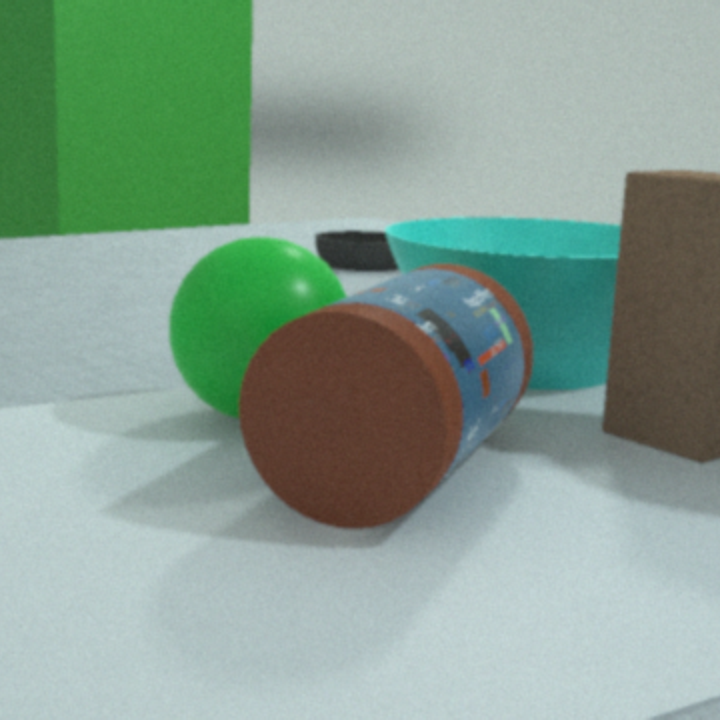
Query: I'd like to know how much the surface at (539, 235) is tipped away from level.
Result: Around 67 degrees.
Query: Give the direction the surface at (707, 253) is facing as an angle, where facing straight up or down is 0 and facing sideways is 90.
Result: Around 90 degrees.
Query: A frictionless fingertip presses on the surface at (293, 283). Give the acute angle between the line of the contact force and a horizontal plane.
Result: Around 40 degrees.
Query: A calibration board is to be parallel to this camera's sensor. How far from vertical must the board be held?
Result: Around 14 degrees.
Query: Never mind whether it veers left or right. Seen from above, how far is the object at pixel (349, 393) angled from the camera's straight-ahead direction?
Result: Around 21 degrees.
